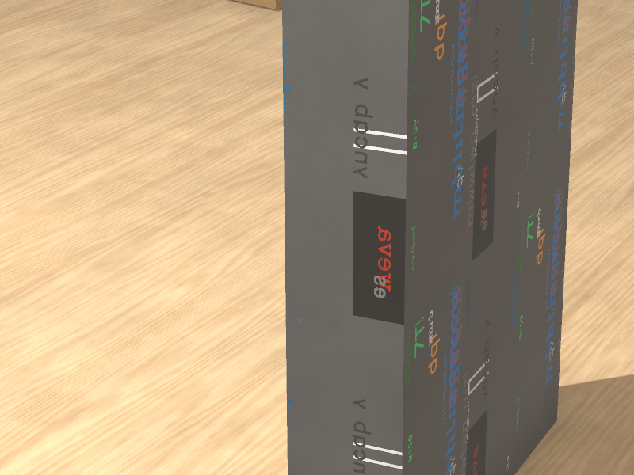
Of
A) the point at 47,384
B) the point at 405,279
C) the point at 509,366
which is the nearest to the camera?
the point at 405,279

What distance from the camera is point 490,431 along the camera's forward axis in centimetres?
82.0

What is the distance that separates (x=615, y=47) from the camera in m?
1.633

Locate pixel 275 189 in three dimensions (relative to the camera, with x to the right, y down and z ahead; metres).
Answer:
(-0.030, -0.035, 1.266)

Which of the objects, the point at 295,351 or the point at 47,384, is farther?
the point at 47,384

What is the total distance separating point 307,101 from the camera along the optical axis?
26.86 inches

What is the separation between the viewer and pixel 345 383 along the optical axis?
2.355 ft

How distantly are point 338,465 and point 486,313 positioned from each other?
0.350 ft

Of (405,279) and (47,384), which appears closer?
(405,279)

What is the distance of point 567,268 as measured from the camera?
3.679ft

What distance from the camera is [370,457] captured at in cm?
72.5

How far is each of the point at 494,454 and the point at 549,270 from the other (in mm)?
98

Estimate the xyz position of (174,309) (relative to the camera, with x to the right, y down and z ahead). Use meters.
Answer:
(-0.086, 0.044, 1.063)

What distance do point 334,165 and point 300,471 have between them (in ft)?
0.460

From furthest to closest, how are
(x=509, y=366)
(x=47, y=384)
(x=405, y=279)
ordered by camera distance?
(x=47, y=384) > (x=509, y=366) > (x=405, y=279)

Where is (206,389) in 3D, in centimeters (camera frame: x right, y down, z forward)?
(-6.1, 8.3, 96.0)

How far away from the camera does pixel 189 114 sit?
1.439 m

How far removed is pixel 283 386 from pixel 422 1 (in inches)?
13.84

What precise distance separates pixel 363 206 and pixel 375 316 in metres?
0.046

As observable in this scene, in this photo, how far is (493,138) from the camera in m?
0.759

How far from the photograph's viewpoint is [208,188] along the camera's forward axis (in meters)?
1.268

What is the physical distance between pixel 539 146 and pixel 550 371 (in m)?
0.135
